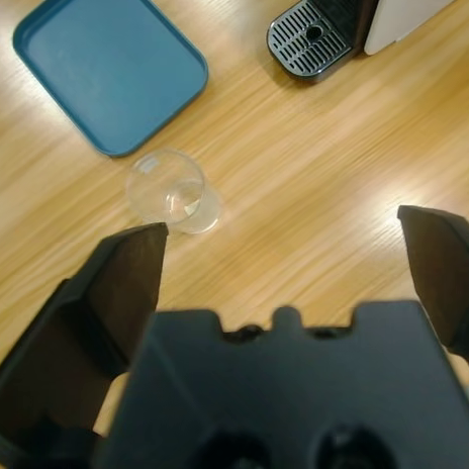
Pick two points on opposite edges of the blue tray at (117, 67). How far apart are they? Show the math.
True span ≈ 17.2 cm
Edge pixels: (58, 102), (161, 14)
Span in the image = √((161 - 58)² + (102 - 14)²) = 135 px
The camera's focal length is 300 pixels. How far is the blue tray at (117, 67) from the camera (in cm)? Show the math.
Distance = focal length · true span / span in the image = 300 · 17.2 / 135 = 38.2 cm
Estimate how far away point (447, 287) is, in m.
0.09
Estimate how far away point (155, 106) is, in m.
0.37
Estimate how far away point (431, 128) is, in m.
0.36
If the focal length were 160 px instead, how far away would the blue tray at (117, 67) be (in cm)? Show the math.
Distance = focal length · true span / span in the image = 160 · 17.2 / 135 = 20.4 cm
